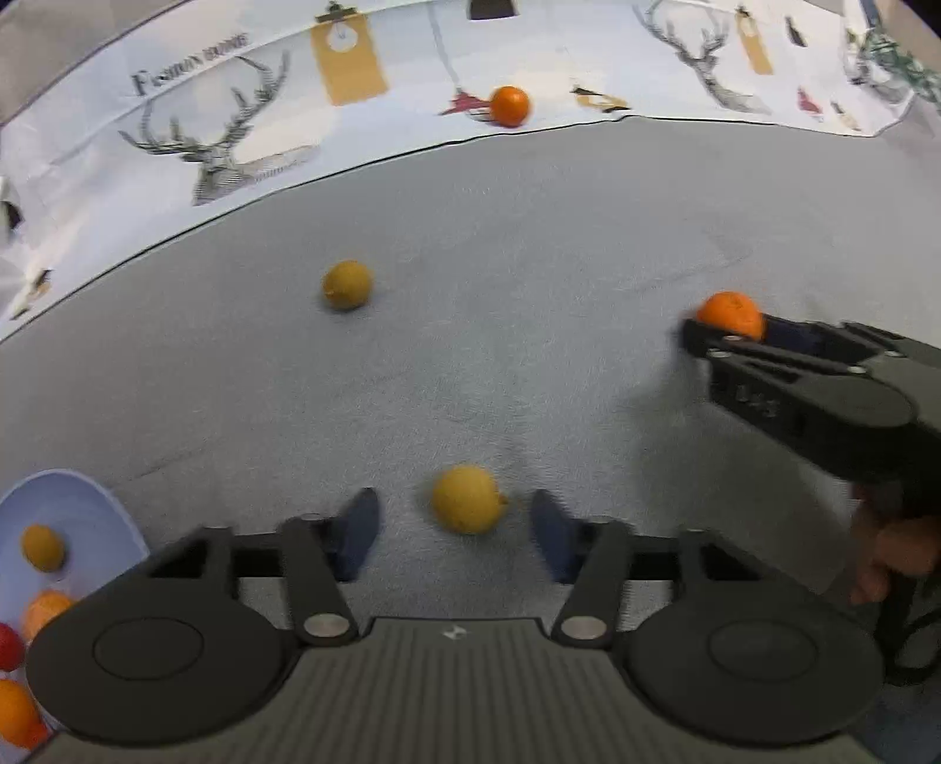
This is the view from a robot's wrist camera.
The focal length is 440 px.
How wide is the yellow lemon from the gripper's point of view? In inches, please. around 1.1 inches
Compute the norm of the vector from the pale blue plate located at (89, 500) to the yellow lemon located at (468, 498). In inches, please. around 6.8 inches
